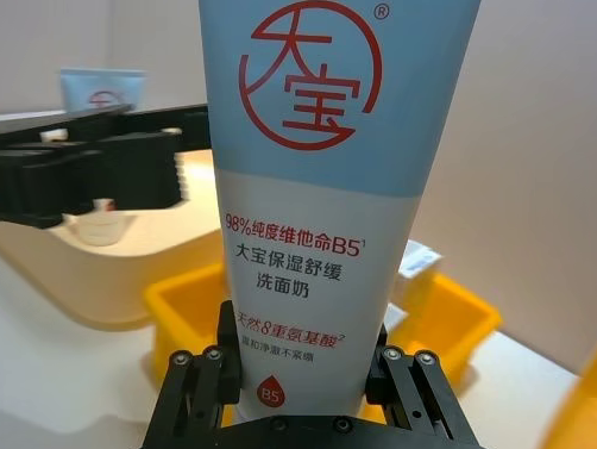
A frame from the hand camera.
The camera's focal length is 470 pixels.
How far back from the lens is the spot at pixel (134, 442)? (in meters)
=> Roughly 0.299m from the viewpoint.
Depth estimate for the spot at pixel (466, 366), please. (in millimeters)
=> 418mm from the camera.
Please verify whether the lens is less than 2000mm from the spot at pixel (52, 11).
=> Yes.
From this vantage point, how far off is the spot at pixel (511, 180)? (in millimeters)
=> Around 458mm.
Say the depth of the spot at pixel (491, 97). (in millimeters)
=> Close to 449mm.
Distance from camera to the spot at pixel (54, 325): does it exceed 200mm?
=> Yes.
